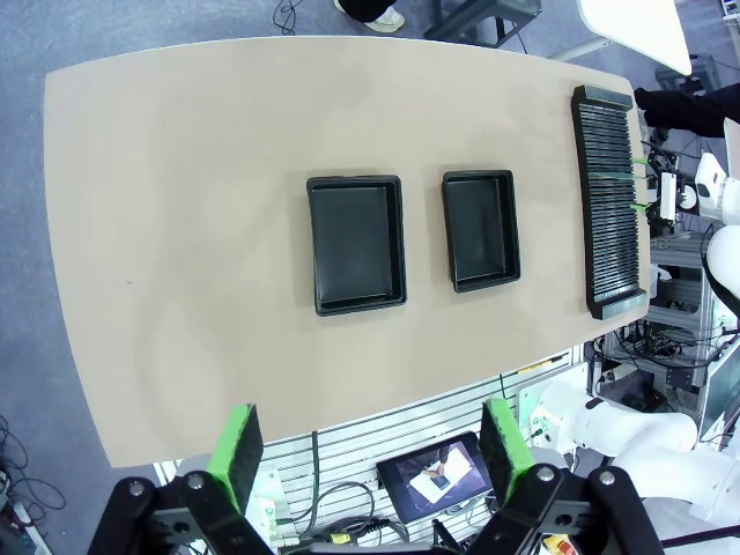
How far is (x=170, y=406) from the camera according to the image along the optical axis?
1.769ft

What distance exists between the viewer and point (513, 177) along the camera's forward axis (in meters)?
0.70

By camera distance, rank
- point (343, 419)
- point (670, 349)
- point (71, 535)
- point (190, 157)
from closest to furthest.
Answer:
point (190, 157)
point (343, 419)
point (71, 535)
point (670, 349)

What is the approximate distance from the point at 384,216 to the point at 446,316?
197 millimetres

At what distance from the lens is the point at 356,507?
32.72 inches

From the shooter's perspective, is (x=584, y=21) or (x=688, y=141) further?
(x=688, y=141)

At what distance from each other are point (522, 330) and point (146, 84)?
74.9cm

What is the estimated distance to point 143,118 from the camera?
47.7 cm

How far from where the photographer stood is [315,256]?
21.88 inches

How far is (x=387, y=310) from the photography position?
64.2 centimetres

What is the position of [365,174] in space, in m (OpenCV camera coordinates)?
(-0.006, -0.159, 0.600)

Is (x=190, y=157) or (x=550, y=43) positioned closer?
(x=190, y=157)

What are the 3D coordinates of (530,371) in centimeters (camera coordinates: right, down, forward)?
(38.8, 21.7, 94.4)

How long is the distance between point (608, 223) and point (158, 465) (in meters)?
1.03

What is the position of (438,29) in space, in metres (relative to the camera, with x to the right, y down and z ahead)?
(0.276, -1.014, 1.444)

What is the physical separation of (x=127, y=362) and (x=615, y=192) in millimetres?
960

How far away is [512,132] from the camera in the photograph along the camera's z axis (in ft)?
2.24

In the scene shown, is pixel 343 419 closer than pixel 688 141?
Yes

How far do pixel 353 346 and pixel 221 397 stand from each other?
0.21m

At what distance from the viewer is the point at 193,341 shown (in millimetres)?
542

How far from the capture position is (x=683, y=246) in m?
1.59

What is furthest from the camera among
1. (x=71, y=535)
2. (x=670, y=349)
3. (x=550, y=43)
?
(x=670, y=349)

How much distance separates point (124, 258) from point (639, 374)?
2.85 metres
